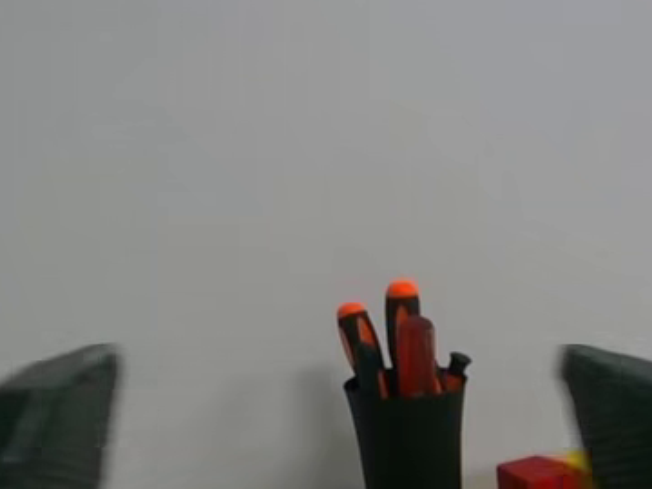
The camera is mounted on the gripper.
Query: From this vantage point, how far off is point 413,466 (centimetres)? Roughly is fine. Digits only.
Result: 46
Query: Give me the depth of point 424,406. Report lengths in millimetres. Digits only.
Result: 457
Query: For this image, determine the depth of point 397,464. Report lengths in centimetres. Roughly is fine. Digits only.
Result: 46
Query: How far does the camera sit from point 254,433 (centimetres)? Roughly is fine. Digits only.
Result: 54
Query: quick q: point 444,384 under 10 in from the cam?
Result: no
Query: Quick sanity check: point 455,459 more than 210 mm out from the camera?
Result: yes
